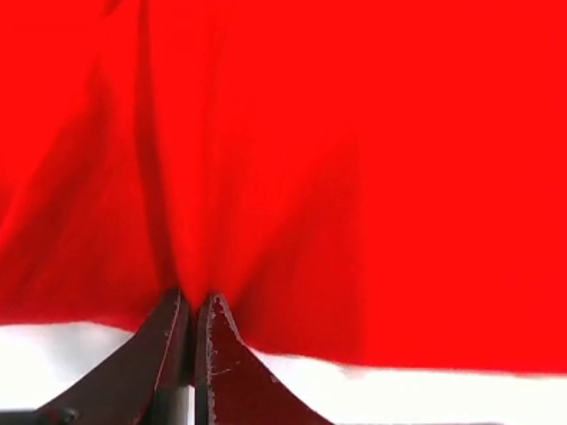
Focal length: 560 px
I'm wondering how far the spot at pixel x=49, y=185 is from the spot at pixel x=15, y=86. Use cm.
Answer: 2.6 centimeters
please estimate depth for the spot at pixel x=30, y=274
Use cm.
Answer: 13.8 centimeters
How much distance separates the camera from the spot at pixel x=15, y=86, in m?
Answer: 0.134 meters
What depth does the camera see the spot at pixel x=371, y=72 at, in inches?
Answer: 5.9 inches
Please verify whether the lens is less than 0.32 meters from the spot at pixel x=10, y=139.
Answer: Yes
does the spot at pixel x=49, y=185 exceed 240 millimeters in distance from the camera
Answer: No
